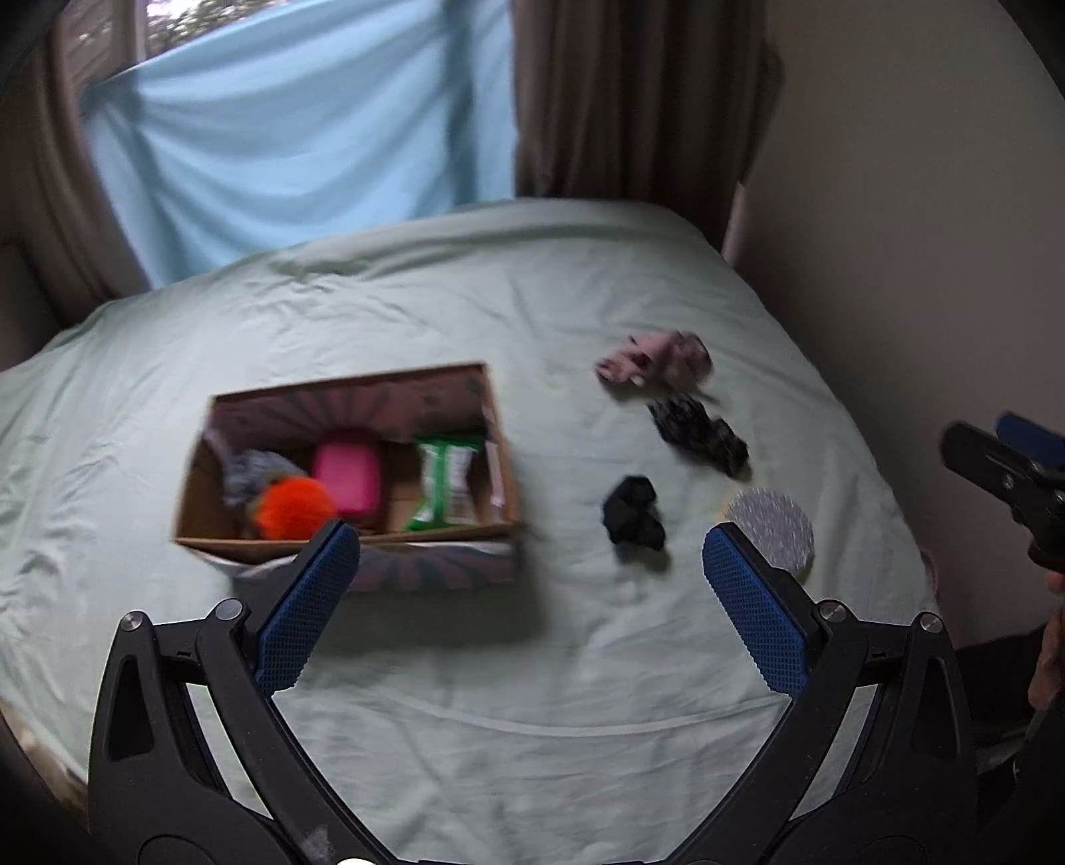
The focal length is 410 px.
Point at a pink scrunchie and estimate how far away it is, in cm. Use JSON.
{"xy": [656, 356], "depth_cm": 46.6}
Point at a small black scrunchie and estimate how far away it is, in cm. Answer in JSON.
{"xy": [633, 513], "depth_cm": 35.9}
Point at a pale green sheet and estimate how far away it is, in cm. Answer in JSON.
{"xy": [466, 293], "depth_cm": 61.6}
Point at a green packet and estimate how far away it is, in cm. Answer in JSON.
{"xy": [446, 490], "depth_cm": 36.3}
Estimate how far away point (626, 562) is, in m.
0.35
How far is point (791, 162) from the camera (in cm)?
61.4
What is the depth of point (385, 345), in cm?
54.8
